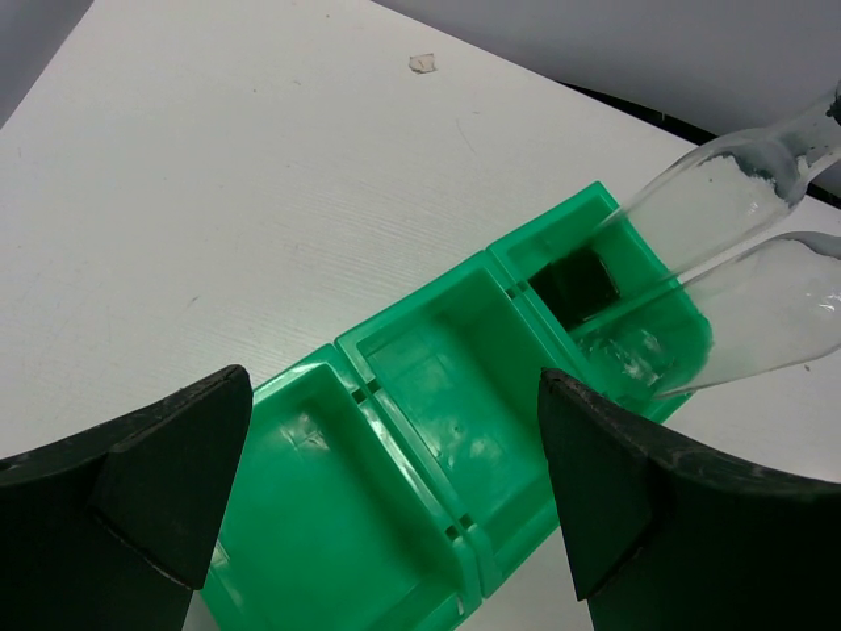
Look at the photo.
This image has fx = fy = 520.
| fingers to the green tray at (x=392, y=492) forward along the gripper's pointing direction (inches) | 1.3 |
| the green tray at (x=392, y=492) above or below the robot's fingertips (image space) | below |
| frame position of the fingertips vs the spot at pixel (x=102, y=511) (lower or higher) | higher |
